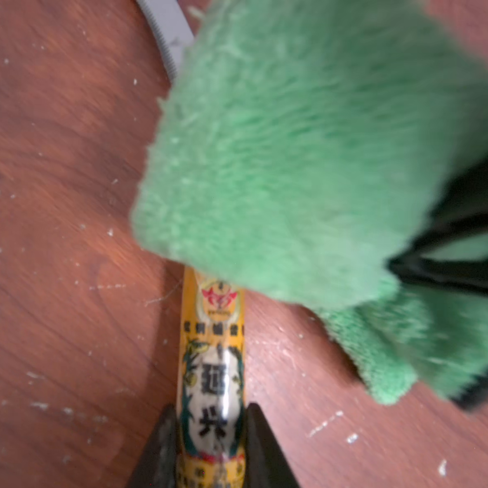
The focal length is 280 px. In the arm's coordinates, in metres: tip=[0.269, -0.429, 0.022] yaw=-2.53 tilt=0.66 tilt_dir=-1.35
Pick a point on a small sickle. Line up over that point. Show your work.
Small sickle: at (210, 364)
Where the gripper would land: (213, 412)
Error right in the picture ≈ -0.005 m
Error up in the picture ≈ 0.018 m
Picture right, in the arm's axes = (cos(yaw), sin(yaw)) = (cos(-2.53), sin(-2.53)) = (-0.819, -0.574)
Picture up, in the arm's axes = (-sin(yaw), cos(yaw)) = (0.574, -0.819)
Move = error right × picture right + error up × picture up = -0.005 × (-0.819, -0.574) + 0.018 × (0.574, -0.819) = (0.014, -0.012) m
Target = tip + move = (0.269, -0.429) + (0.014, -0.012) = (0.283, -0.441) m
Length of the move = √(0.014² + (-0.012)²) = 0.018 m
Lined up before moving (within 0.02 m)? 0.018 < 0.02, so yes
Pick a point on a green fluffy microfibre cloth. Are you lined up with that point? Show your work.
Green fluffy microfibre cloth: at (285, 163)
Where the gripper would land: (213, 412)
Error right in the picture ≈ 0.005 m
Error up in the picture ≈ 0.065 m
Picture right, in the arm's axes = (cos(yaw), sin(yaw)) = (cos(-2.53), sin(-2.53)) = (-0.819, -0.574)
Picture up, in the arm's axes = (-sin(yaw), cos(yaw)) = (0.574, -0.819)
Move = error right × picture right + error up × picture up = 0.005 × (-0.819, -0.574) + 0.065 × (0.574, -0.819) = (0.033, -0.056) m
Target = tip + move = (0.269, -0.429) + (0.033, -0.056) = (0.302, -0.485) m
Length of the move = √(0.033² + (-0.056)²) = 0.065 m
Lined up (within 0.02 m)? 0.065 ≥ 0.02, so no
